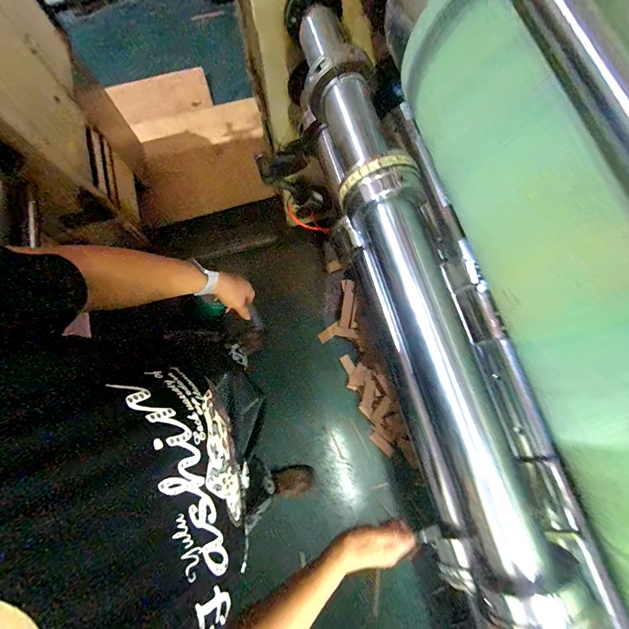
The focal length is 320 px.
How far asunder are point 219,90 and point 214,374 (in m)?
1.582

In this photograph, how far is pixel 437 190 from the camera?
0.671m

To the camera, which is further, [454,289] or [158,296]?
[454,289]

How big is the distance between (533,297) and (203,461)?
587mm

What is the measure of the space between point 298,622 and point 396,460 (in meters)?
0.949

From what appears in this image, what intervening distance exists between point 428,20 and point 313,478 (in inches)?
53.35

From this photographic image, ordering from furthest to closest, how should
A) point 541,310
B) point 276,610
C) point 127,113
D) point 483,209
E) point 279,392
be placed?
point 127,113
point 279,392
point 483,209
point 541,310
point 276,610

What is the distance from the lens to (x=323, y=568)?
0.441 meters

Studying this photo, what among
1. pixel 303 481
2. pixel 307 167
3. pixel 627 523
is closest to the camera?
pixel 627 523

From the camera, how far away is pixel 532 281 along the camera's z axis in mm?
565

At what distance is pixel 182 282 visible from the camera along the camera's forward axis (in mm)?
474

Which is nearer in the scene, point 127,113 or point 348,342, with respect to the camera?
point 348,342

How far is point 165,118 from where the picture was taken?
1602 millimetres

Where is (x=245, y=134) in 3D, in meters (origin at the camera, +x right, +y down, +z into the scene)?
(-0.371, -0.972, 1.708)

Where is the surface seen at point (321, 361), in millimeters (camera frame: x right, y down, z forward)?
(32, 211, 1425)

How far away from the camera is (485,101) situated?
52.3 centimetres

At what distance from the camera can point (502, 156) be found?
1.825 feet

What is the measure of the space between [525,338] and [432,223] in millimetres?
298

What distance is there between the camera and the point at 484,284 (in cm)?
61.1

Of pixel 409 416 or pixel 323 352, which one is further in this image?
pixel 323 352

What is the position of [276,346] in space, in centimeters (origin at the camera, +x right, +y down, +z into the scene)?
(-17.4, 14.6, 143.4)

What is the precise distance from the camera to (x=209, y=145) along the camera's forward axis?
1.722 meters

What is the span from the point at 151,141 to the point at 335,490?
1893 millimetres
